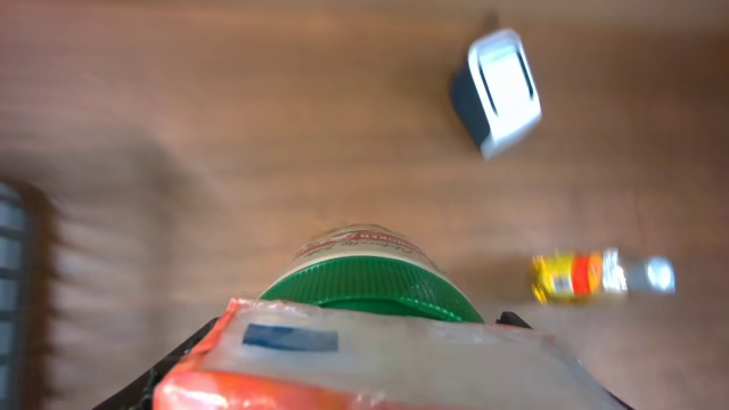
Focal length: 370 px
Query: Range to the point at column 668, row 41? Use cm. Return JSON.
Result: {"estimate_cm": 62.3}
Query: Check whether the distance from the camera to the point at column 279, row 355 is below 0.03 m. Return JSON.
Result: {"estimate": false}
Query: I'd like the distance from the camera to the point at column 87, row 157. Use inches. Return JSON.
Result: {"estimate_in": 16.0}
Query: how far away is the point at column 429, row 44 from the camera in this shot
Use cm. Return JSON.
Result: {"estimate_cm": 52.7}
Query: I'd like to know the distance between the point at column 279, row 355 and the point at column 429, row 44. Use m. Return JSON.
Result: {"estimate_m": 0.542}
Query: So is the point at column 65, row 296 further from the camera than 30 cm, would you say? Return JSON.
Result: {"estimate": true}
